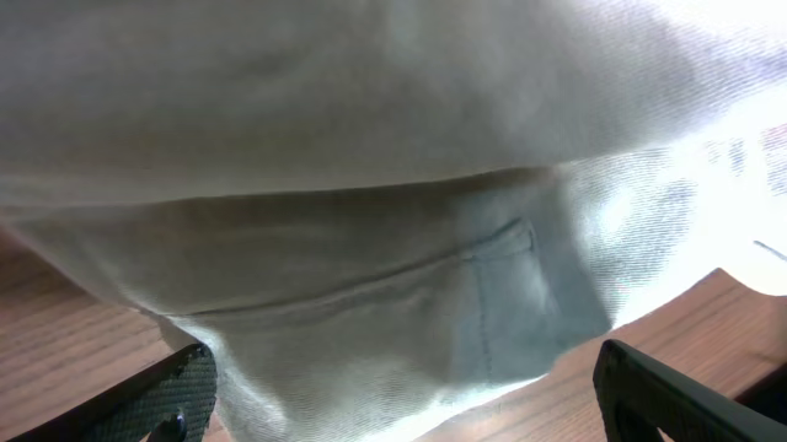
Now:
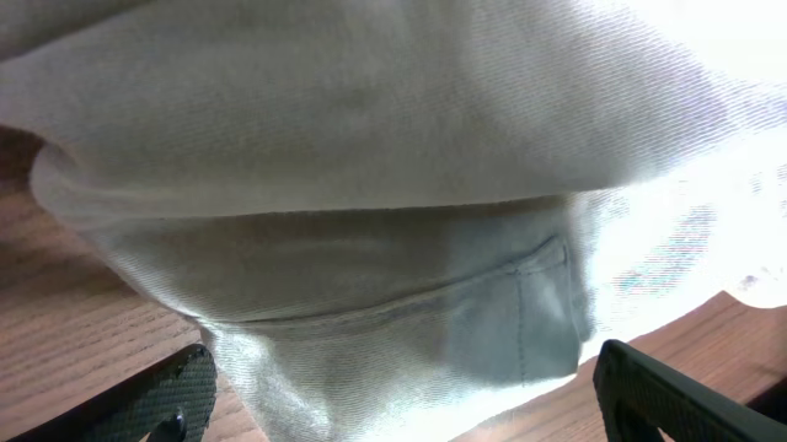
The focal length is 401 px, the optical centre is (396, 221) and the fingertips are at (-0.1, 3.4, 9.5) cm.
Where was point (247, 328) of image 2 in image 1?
[197, 320]
